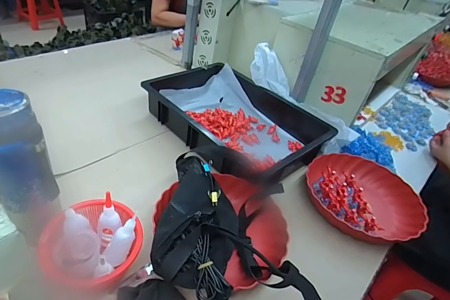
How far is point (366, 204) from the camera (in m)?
0.644
